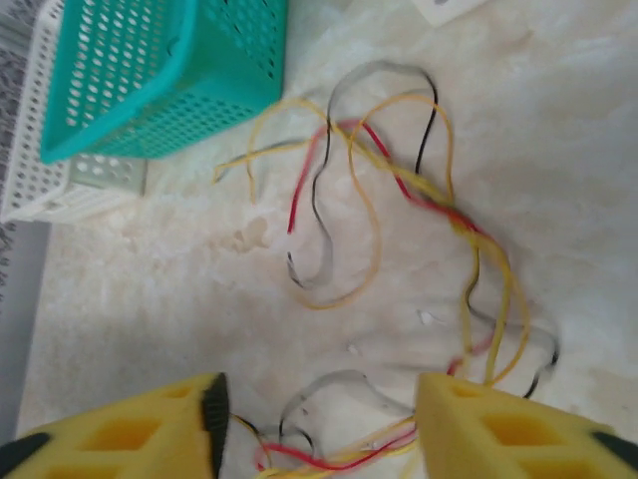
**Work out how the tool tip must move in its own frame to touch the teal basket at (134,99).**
Left by 0.118 meters, up by 0.047 meters, forward by 0.196 meters.

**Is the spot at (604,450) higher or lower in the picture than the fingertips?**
Lower.

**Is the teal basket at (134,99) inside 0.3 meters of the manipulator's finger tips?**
Yes.

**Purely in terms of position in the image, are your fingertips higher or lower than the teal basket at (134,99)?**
Lower.

